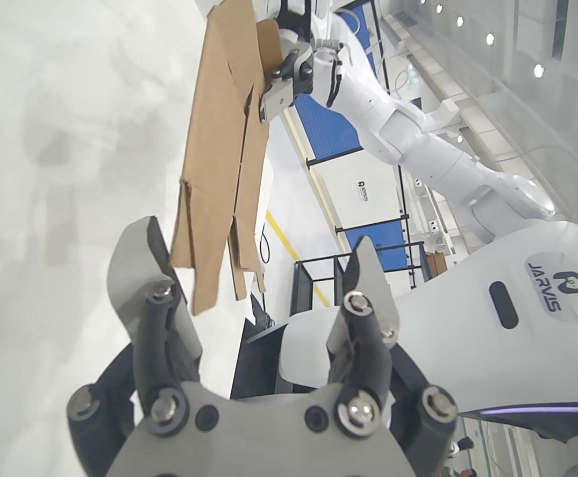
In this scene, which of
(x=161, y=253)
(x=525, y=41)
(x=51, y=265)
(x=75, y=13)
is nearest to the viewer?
(x=161, y=253)

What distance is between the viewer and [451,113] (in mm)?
5191

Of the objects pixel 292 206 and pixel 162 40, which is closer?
pixel 162 40

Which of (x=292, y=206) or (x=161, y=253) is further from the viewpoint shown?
(x=292, y=206)

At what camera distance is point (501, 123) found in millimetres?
4619

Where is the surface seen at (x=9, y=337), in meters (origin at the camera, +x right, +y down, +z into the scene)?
(-0.201, 0.072, 0.156)

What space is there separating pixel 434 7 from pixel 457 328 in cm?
716.0

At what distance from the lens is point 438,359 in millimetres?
412

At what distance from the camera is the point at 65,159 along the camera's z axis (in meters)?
0.22

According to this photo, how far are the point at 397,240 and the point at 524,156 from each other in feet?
8.85

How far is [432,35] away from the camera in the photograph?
5.32m

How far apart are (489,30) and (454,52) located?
1023 millimetres

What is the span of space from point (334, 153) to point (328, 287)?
1.69 meters

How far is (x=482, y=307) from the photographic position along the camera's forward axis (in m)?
0.39

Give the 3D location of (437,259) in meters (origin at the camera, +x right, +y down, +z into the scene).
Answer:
(1.043, 0.147, 1.886)

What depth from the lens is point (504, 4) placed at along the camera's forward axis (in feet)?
11.99

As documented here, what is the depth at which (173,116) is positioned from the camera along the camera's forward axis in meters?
0.38

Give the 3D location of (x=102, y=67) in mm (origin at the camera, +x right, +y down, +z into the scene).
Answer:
(-216, -201, 269)

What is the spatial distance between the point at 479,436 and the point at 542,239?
17.749 ft

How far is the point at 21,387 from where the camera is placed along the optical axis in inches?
6.14

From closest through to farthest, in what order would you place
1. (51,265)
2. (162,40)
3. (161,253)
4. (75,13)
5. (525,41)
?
(161,253) → (51,265) → (75,13) → (162,40) → (525,41)

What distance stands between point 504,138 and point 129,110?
240.37 inches
